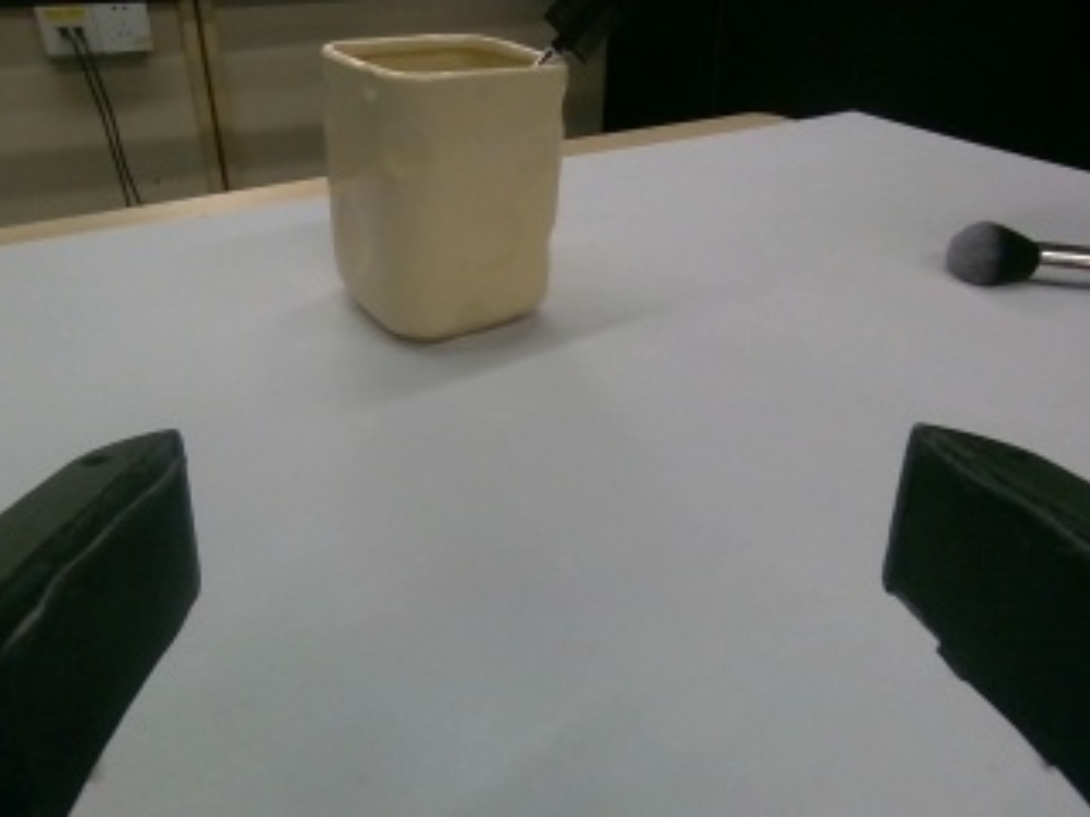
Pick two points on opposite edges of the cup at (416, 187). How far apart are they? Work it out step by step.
Physical span ≈ 9.6 cm
Opposite edges: (328, 187), (556, 187)
Apparent span = 556 − 328 = 228 px
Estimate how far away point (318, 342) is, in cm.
32.1
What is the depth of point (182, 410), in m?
0.278
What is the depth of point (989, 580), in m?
0.076
